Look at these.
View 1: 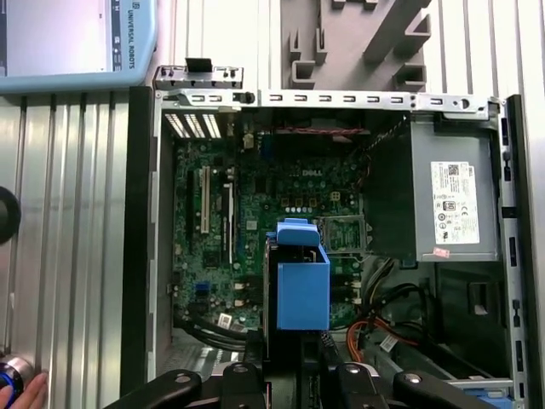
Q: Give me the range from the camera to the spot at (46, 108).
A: 45.8 cm
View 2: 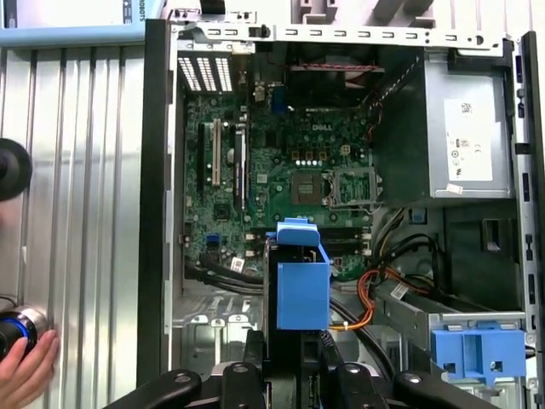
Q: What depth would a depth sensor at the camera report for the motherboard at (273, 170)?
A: 44.5 cm
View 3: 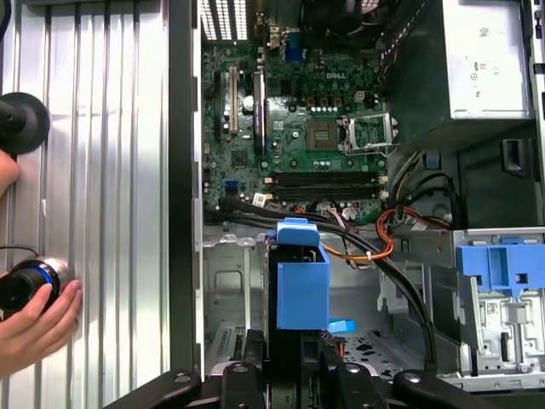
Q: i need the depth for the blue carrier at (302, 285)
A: 12.0 cm
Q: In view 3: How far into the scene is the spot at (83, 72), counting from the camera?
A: 45.7 cm
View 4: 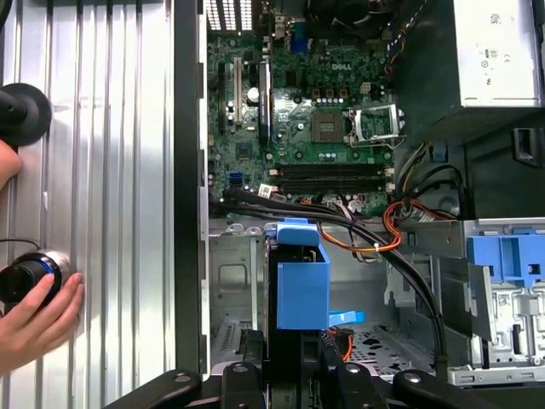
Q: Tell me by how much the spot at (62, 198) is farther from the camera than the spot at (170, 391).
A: 34.4 cm
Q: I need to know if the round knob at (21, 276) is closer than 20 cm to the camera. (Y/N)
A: N
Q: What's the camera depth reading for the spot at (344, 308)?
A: 44.5 cm
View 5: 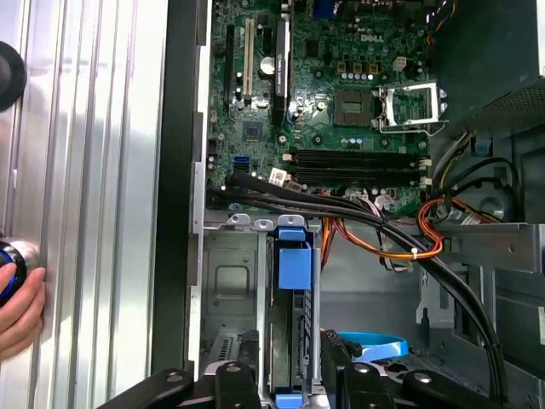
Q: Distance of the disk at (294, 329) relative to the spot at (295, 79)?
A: 27.1 cm
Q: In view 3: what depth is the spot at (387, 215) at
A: 41.8 cm
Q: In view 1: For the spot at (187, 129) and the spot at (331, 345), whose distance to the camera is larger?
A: the spot at (187, 129)
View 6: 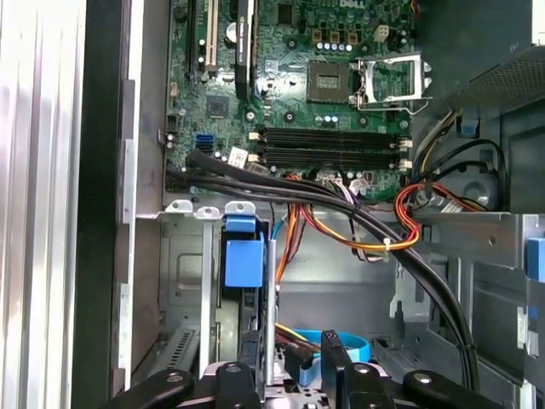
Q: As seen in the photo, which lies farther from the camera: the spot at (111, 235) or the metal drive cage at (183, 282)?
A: the metal drive cage at (183, 282)
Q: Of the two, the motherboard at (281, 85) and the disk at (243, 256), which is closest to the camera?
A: the disk
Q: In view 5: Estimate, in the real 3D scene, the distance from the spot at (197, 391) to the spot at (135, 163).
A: 32.1 cm
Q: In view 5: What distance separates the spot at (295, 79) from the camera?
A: 37.5 cm
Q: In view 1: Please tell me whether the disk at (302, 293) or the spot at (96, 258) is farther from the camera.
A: the spot at (96, 258)
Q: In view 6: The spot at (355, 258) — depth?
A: 35.8 cm
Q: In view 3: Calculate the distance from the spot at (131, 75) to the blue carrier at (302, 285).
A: 44.9 cm
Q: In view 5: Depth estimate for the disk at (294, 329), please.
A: 22.0 cm
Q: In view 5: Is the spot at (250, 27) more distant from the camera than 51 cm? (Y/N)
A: N
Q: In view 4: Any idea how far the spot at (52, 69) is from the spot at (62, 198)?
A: 17.5 cm
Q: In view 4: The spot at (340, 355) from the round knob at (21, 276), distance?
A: 40.3 cm
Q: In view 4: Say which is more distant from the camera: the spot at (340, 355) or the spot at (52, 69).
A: the spot at (52, 69)
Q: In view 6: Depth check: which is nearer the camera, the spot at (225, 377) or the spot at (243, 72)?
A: the spot at (225, 377)
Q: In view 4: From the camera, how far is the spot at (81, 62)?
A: 45.0 cm
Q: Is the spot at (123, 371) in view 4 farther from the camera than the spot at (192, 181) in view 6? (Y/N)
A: Y
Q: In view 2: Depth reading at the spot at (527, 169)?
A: 30.5 cm
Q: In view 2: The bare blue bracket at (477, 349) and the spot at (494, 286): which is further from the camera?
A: the spot at (494, 286)
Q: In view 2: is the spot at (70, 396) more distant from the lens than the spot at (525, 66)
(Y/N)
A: Y
